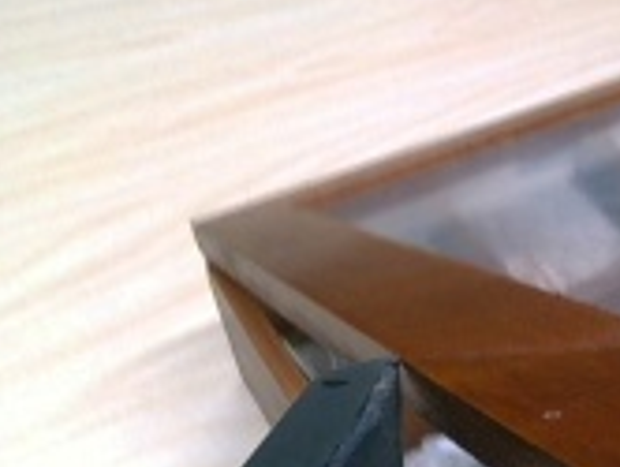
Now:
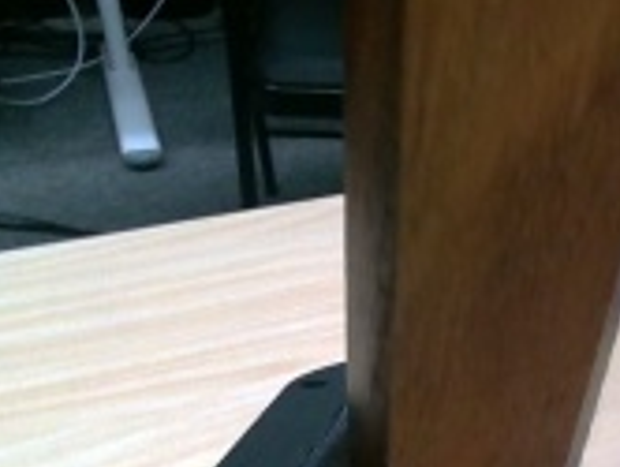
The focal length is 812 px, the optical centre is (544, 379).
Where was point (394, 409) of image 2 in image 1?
on the gripper
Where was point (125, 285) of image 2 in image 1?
out of view
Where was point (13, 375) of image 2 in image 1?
out of view
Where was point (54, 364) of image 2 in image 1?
out of view
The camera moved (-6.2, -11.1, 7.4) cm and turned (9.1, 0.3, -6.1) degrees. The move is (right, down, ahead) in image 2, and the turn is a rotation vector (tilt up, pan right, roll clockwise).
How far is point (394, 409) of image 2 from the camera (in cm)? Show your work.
Match in image 1: it moves with the camera, so can't triangulate
Depth by eye ~ 5.8 cm
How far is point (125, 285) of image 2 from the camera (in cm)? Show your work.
Match in image 1: out of view, so can't triangulate
Depth by eye ~ 34.1 cm
